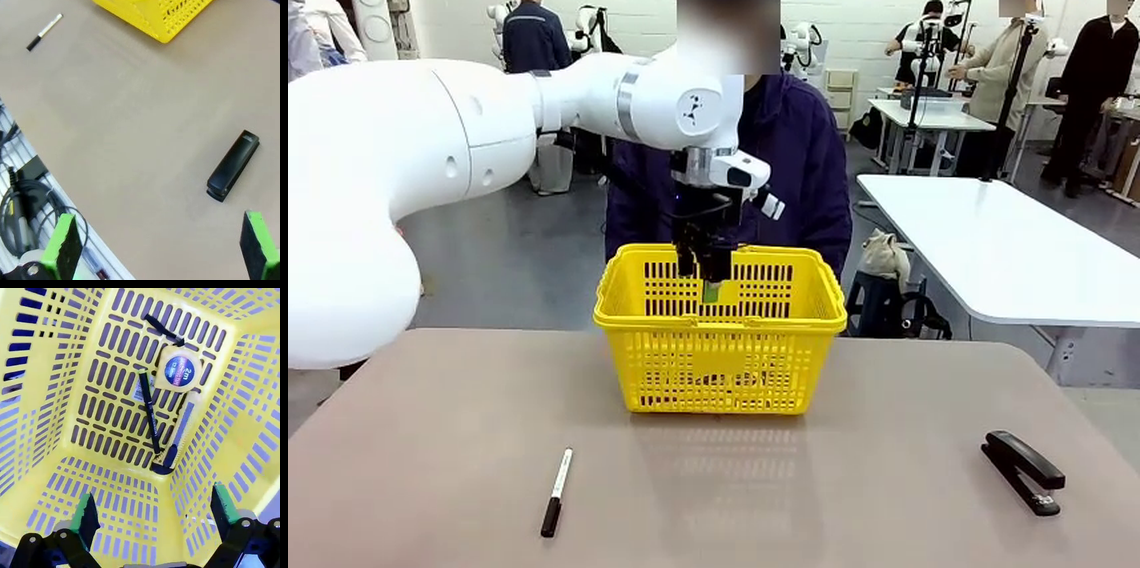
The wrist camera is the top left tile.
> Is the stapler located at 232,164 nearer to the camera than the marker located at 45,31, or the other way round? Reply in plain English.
Between the stapler located at 232,164 and the marker located at 45,31, the nearer to the camera turns out to be the stapler.
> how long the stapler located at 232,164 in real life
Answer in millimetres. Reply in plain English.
The maximum extent of the stapler located at 232,164 is roughly 117 millimetres.
